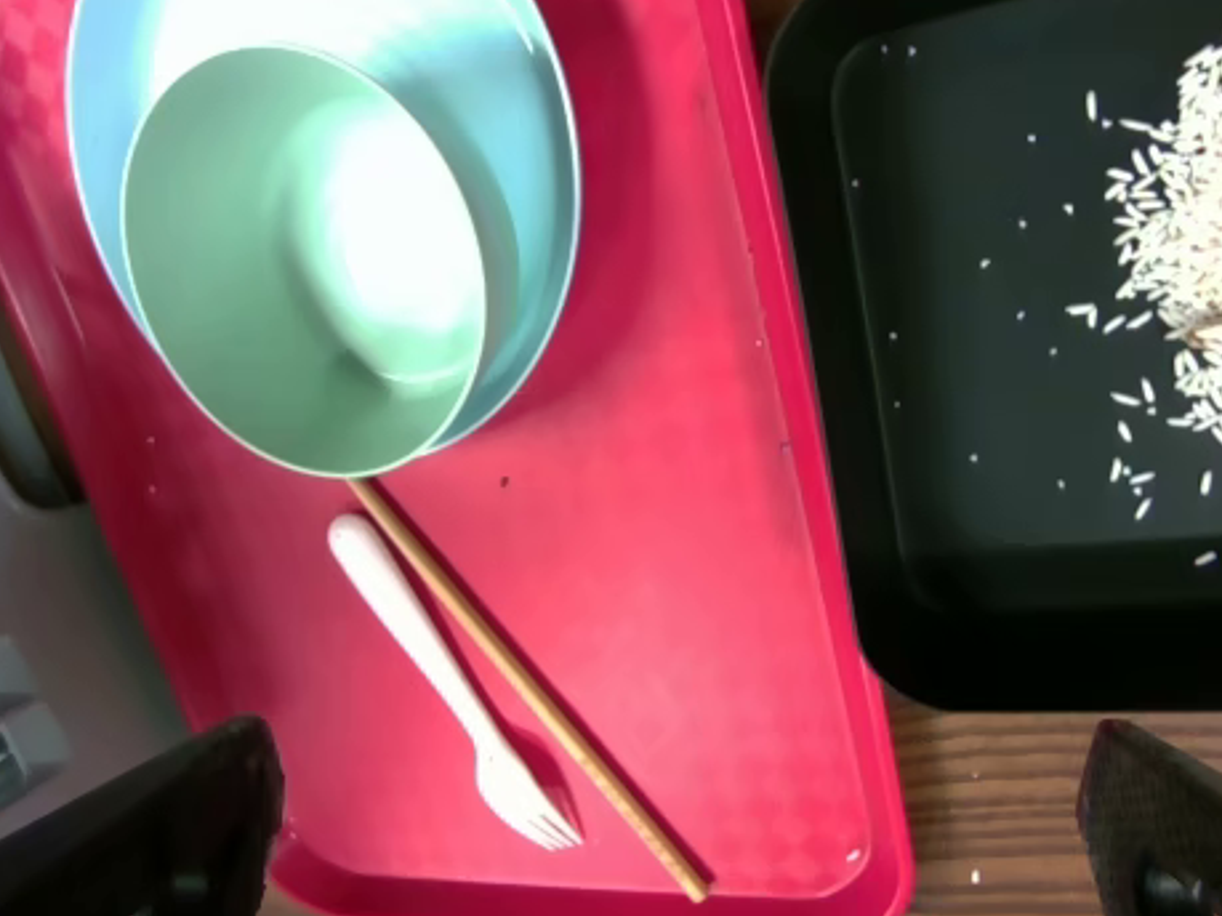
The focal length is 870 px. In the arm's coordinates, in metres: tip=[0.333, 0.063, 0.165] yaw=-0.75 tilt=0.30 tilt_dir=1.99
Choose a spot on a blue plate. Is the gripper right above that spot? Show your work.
Blue plate: pixel (435, 27)
Where the gripper would land: (829, 426)
Error right in the image ≈ -0.123 m
Error up in the image ≈ 0.101 m
Image right, in the arm's axes = (cos(yaw), sin(yaw)) = (cos(-0.75), sin(-0.75)) = (0.732, -0.682)
Image up, in the arm's axes = (-sin(yaw), cos(yaw)) = (0.682, 0.732)
Move = error right * image right + error up * image up = -0.123 * (0.732, -0.682) + 0.101 * (0.682, 0.732) = (-0.021, 0.158) m
New position = tip + move = (0.333, 0.063) + (-0.021, 0.158) = (0.312, 0.221) m
Length of the move = sqrt((-0.021)^2 + 0.158^2) = 0.159 m
Lined up (within 0.02 m)? 0.159 >= 0.02, so no
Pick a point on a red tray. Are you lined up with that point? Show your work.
Red tray: pixel (624, 512)
Where the gripper would land: (829, 426)
Error right in the image ≈ -0.070 m
Error up in the image ≈ -0.048 m
Image right, in the arm's axes = (cos(yaw), sin(yaw)) = (cos(-0.75), sin(-0.75)) = (0.732, -0.682)
Image up, in the arm's axes = (-sin(yaw), cos(yaw)) = (0.682, 0.732)
Move = error right * image right + error up * image up = -0.070 * (0.732, -0.682) + (-0.048) * (0.682, 0.732) = (-0.084, 0.013) m
New position = tip + move = (0.333, 0.063) + (-0.084, 0.013) = (0.249, 0.076) m
Length of the move = sqrt((-0.084)^2 + 0.013^2) = 0.085 m
Lined up (within 0.02 m)? 0.085 >= 0.02, so no
